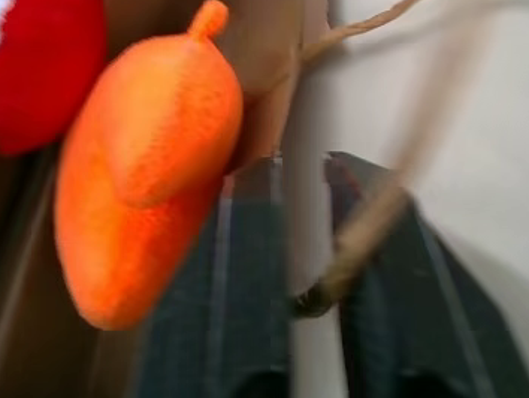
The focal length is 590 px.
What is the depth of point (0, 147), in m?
0.170
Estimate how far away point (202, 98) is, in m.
0.136
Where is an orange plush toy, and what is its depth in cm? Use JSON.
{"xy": [148, 162], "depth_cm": 12.6}
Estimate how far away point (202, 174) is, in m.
0.131
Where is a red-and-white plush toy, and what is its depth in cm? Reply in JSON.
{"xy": [24, 48], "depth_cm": 16.6}
